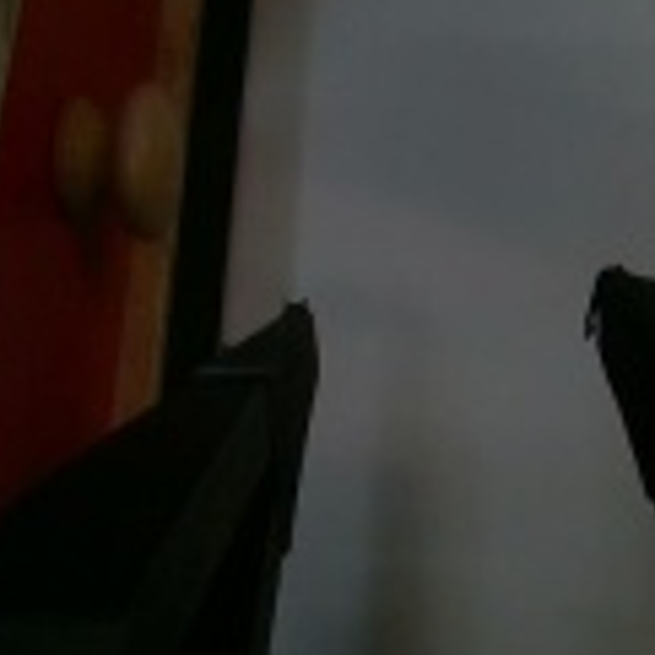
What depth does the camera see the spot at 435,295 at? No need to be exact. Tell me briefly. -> Roughly 20 centimetres from the viewpoint.
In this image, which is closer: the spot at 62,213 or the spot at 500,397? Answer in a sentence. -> The spot at 62,213 is closer to the camera.
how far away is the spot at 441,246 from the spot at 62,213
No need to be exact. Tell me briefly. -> Around 9 centimetres, point to point.
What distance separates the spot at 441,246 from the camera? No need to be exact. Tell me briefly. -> Somewhere near 20 centimetres.
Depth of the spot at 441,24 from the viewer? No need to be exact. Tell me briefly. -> About 21 centimetres.
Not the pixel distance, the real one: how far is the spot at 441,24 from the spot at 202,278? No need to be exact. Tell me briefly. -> Close to 8 centimetres.
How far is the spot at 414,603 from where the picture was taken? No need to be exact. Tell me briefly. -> 18 centimetres, roughly.
